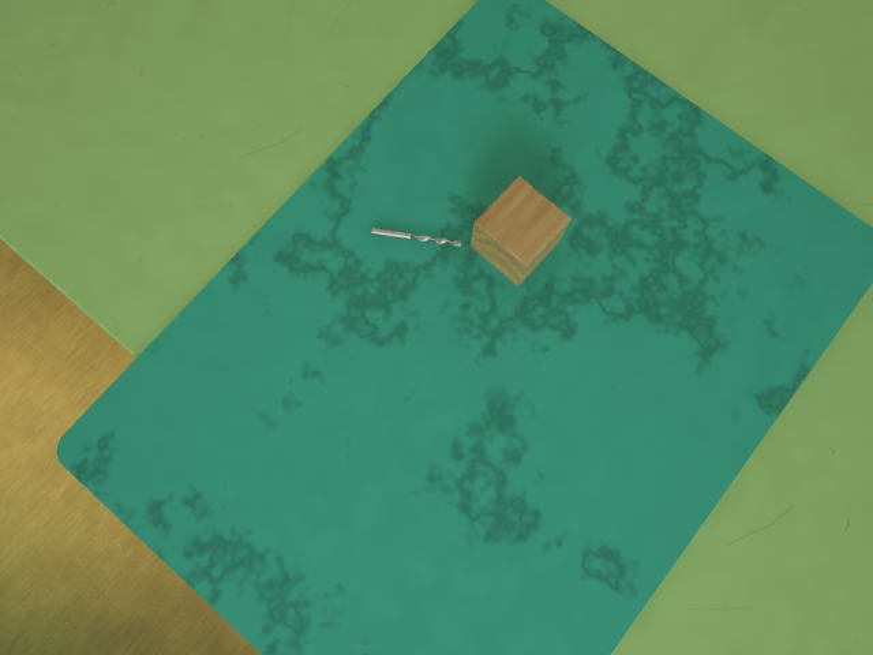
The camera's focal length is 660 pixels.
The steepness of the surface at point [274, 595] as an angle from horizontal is 0°.
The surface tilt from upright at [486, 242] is 1°.
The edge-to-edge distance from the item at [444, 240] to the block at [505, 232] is 0.6 cm.
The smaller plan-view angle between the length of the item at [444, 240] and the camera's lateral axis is 8°.
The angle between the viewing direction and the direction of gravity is 13°.
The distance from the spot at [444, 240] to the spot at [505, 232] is 5.1 cm.
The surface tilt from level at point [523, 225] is 0°.
